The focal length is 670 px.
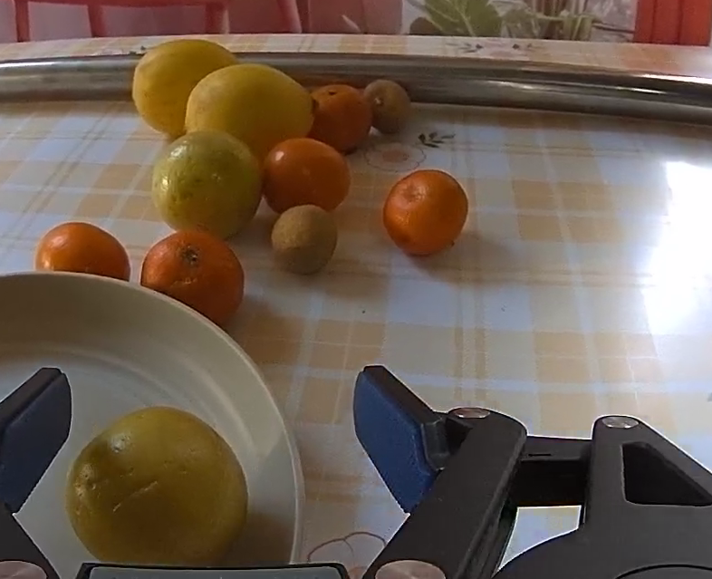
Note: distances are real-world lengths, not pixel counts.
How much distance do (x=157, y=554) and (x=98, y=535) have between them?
0.016 meters

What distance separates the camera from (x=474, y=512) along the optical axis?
0.249 ft

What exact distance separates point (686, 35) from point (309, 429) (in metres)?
0.710

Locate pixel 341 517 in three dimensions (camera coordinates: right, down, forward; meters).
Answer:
(-0.002, 0.068, 0.195)

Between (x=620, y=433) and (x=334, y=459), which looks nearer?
(x=620, y=433)

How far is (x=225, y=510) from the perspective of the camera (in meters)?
0.151

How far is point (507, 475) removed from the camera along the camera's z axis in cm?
8.4

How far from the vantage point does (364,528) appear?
0.631 feet

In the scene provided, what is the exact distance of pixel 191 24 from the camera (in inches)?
31.66

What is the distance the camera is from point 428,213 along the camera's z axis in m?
0.269

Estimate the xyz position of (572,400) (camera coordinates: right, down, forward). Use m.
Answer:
(0.076, 0.039, 0.227)

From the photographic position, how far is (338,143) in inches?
13.47

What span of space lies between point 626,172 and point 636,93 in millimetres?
65

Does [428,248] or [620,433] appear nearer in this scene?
[620,433]

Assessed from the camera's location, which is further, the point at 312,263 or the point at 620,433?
the point at 312,263

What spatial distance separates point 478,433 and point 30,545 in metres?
0.062

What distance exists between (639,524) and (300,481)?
4.49 inches

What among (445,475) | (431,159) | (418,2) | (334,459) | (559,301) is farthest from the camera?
(418,2)

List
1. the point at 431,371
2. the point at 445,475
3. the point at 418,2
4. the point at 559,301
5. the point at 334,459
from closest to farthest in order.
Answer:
the point at 445,475 < the point at 334,459 < the point at 431,371 < the point at 559,301 < the point at 418,2

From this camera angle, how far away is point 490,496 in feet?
0.260

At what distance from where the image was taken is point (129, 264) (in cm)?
28.2

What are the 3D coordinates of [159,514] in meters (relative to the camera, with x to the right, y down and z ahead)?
(-0.042, 0.052, 0.144)

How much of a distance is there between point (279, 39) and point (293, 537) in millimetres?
418
